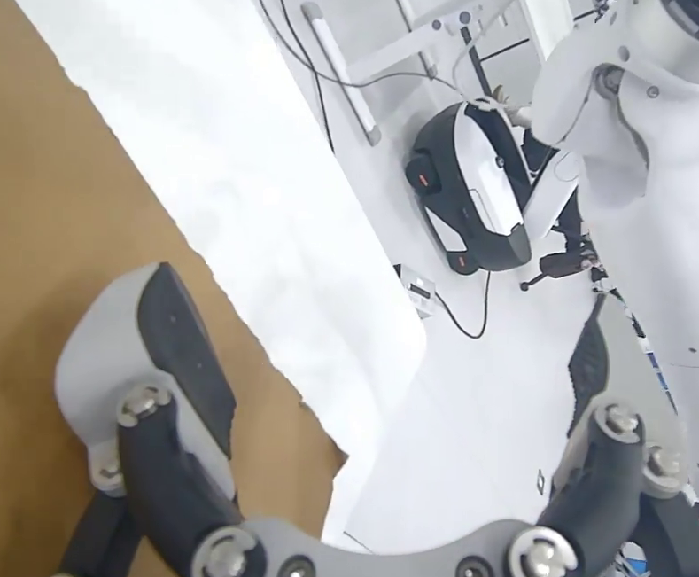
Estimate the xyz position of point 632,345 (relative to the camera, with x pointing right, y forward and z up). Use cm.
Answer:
(6.9, 9.7, -1.4)

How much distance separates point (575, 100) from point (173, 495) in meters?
0.285

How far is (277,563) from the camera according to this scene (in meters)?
0.062

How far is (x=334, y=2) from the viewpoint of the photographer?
1506 millimetres

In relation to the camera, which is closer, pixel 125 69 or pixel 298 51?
pixel 125 69

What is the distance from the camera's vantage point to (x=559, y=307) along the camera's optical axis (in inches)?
116.23

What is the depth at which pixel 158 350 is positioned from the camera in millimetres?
93

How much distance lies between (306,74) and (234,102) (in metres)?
1.160

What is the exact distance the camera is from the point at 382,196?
157.8cm

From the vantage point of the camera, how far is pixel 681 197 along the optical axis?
0.228m

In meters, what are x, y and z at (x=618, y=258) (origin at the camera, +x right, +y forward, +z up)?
(0.184, 0.273, 0.020)

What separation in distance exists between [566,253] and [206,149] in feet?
7.692

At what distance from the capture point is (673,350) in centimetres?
27.1

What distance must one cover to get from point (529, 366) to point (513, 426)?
41.1 centimetres

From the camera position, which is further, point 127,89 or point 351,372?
point 351,372

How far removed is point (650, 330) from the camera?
279 millimetres

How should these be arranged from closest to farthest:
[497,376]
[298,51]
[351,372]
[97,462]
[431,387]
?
[97,462], [351,372], [298,51], [431,387], [497,376]

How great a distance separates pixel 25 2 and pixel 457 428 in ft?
6.153

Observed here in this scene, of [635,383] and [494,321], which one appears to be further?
[494,321]

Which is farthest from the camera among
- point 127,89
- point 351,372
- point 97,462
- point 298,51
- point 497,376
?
point 497,376

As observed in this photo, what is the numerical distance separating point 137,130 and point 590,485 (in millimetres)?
298

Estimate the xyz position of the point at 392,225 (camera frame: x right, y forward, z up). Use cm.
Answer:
(16.9, 161.3, 24.1)

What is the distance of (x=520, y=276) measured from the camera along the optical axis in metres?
2.500
